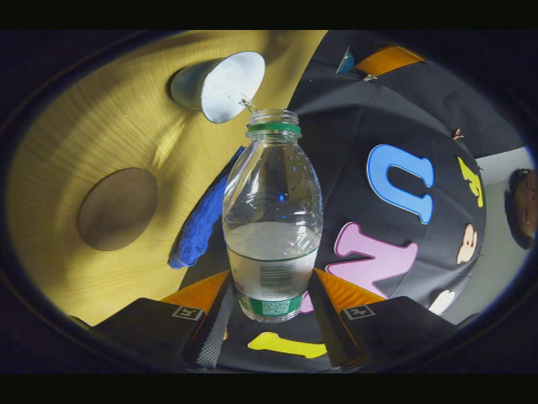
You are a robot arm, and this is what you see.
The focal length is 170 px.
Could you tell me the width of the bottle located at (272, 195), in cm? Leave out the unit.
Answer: 6.2
